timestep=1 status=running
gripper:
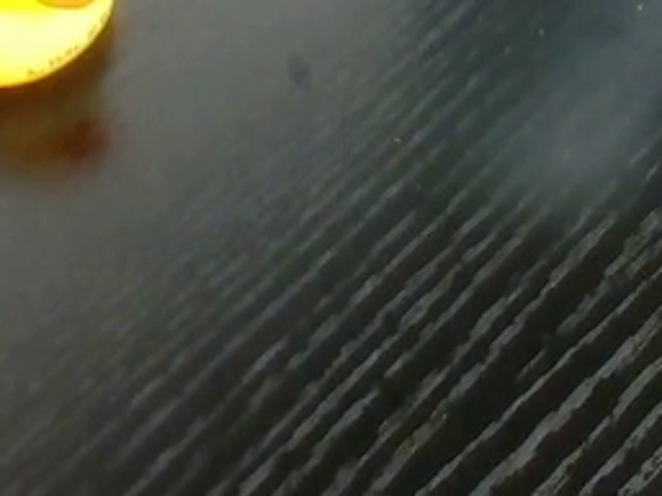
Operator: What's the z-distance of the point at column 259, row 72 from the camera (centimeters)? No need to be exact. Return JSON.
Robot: {"value_cm": 29}
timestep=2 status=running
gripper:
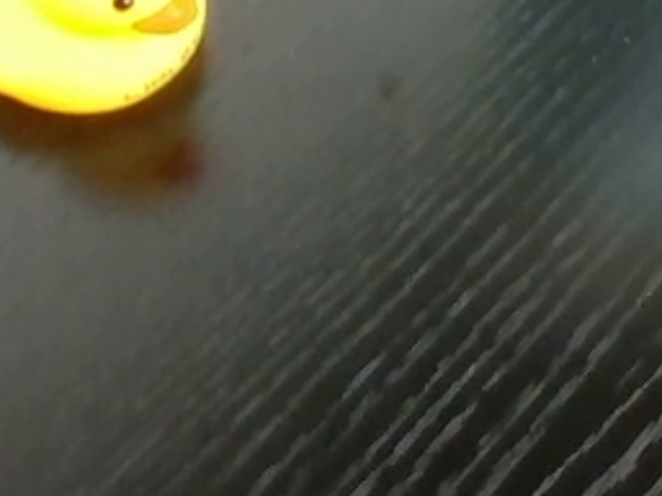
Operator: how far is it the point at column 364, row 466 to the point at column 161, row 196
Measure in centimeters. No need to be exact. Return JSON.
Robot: {"value_cm": 6}
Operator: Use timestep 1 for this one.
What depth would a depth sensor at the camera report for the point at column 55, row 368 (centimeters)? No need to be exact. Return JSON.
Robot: {"value_cm": 26}
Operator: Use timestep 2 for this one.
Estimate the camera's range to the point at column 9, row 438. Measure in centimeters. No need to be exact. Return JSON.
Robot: {"value_cm": 26}
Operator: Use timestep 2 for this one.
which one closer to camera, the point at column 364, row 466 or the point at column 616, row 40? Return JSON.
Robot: {"value": "point at column 364, row 466"}
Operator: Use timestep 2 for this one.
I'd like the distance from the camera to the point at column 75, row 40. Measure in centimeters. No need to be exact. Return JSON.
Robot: {"value_cm": 27}
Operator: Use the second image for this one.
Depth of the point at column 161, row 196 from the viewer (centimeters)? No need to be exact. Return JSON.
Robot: {"value_cm": 28}
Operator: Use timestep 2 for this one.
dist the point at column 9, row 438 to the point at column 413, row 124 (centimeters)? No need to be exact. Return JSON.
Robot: {"value_cm": 9}
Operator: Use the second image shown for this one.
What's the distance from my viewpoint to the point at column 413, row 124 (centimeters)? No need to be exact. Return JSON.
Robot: {"value_cm": 29}
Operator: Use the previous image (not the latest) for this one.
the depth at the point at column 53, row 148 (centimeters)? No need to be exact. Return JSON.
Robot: {"value_cm": 28}
